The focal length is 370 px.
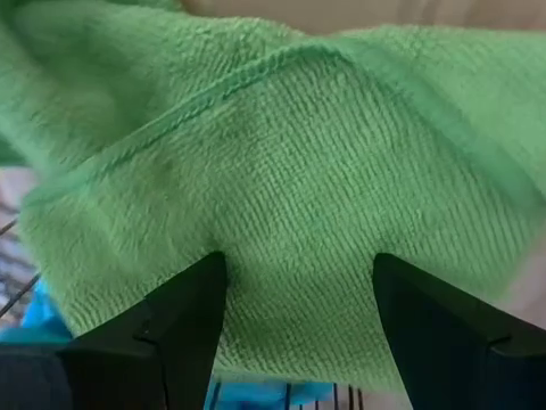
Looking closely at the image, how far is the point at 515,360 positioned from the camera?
55 mm

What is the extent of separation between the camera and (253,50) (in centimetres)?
9.8

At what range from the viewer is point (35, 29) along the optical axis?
0.105 m

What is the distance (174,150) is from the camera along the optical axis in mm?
105

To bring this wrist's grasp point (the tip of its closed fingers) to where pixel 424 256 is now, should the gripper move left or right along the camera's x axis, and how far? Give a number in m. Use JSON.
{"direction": "right", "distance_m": 0.035}

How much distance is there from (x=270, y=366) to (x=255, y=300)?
2.3 cm

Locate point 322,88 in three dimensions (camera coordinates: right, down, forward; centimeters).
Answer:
(1.3, -3.1, 9.8)

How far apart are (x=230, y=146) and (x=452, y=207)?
65 mm

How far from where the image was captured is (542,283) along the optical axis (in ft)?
0.459

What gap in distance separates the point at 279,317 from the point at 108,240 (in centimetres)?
5.8

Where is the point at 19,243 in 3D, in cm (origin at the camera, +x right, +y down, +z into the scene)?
(-13.7, 2.1, 19.7)

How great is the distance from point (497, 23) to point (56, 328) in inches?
6.68

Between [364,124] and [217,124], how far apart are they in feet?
0.131

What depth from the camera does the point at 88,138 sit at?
105 millimetres

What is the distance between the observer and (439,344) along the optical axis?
0.074 m

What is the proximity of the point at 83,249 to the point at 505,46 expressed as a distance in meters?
0.129

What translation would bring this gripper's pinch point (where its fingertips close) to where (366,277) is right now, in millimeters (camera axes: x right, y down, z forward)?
(19, 2, 3)

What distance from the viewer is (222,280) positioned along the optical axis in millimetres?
98

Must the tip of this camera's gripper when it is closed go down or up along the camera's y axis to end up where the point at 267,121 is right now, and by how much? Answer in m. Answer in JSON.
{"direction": "up", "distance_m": 0.043}

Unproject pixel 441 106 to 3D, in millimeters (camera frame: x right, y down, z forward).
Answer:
(43, -25, 95)

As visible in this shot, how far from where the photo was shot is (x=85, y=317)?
0.115 metres

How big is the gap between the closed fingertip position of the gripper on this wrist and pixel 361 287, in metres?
0.019
